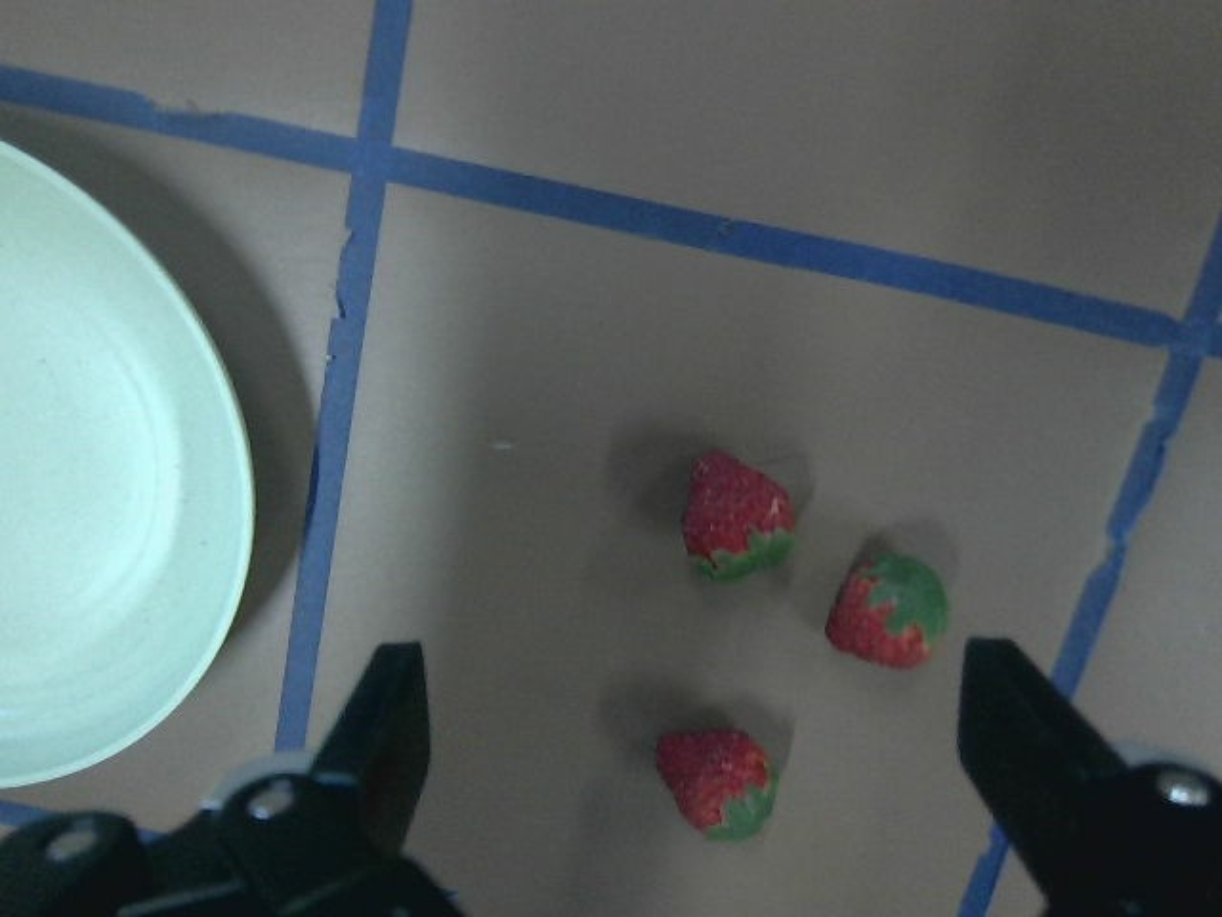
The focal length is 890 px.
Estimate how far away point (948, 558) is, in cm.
27.4
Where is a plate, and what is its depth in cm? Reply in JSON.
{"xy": [96, 478], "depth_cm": 26.6}
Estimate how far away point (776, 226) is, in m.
0.249
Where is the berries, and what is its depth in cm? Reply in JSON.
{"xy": [718, 780], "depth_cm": 26.2}
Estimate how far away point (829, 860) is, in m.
0.302
